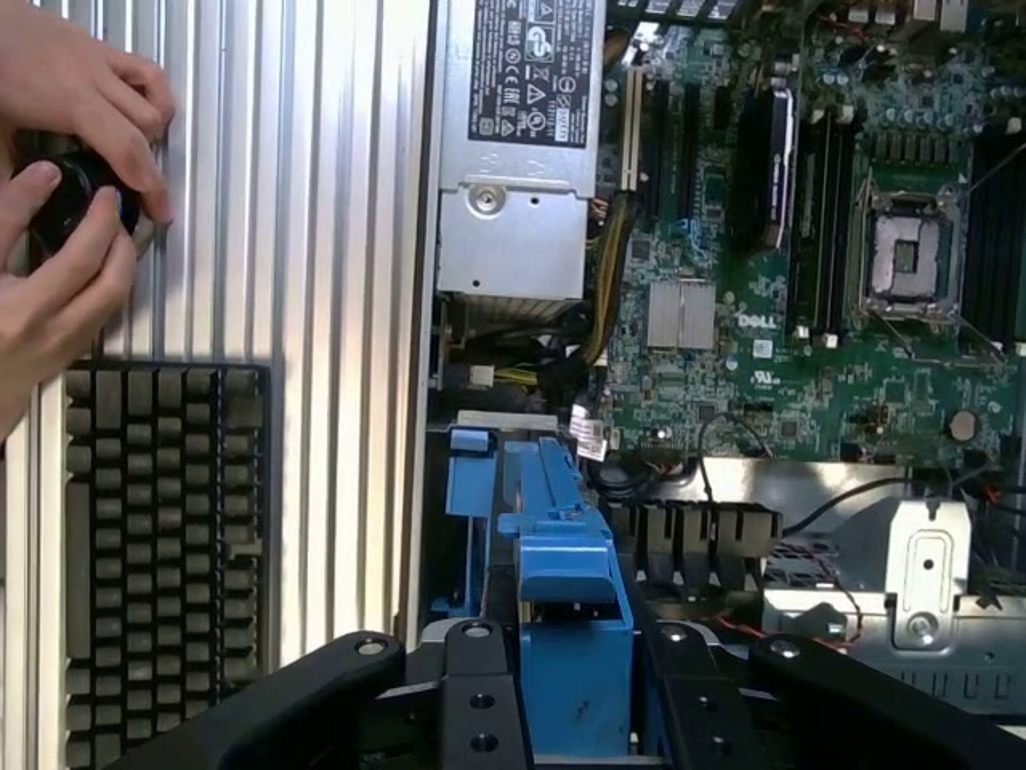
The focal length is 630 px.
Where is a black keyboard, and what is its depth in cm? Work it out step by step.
Position in the image: (165, 496)
Opposite edges: (66, 565), (262, 565)
Span in the image = 262 - 66 = 196 px
Real span ≈ 12.1 cm
Distance from the camera = focal length · real span / span in the image = 630 · 12.1 / 196 = 38.9 cm
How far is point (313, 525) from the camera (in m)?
0.442
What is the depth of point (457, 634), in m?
0.109
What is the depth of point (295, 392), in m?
0.437
